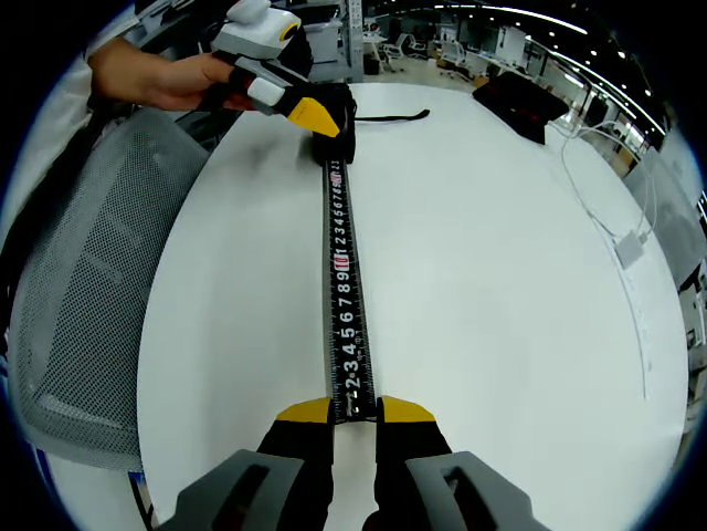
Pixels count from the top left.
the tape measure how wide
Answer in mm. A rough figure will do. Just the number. 23
